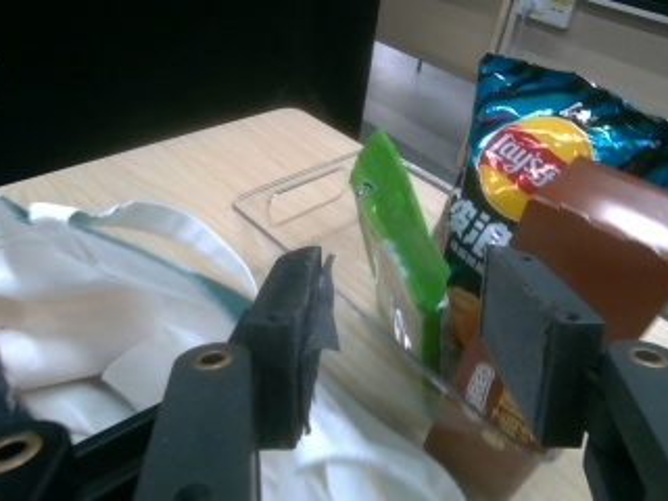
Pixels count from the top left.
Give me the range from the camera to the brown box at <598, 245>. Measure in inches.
5.5 in
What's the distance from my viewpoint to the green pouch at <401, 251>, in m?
0.214 m
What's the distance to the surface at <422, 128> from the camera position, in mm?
2033 mm
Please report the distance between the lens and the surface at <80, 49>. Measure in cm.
105.3 cm
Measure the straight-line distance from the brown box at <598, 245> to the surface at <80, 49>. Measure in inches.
47.6 in
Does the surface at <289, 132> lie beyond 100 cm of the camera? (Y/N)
N
